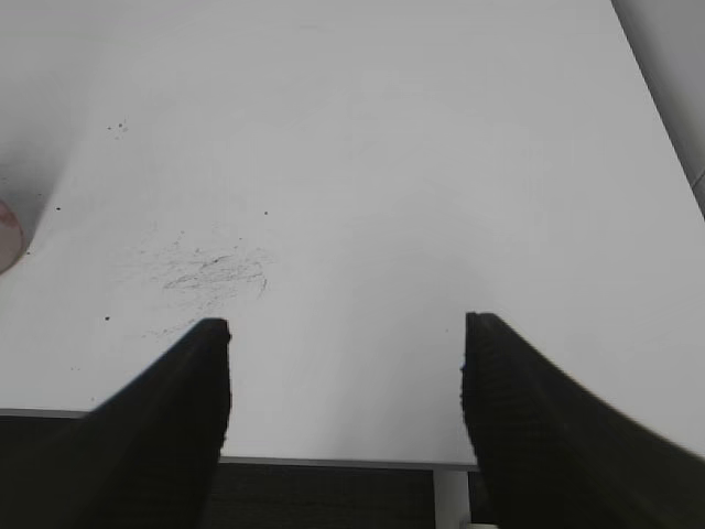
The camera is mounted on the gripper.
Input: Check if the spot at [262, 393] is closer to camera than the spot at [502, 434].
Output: no
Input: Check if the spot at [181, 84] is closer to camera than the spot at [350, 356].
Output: no
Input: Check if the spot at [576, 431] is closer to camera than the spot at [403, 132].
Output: yes
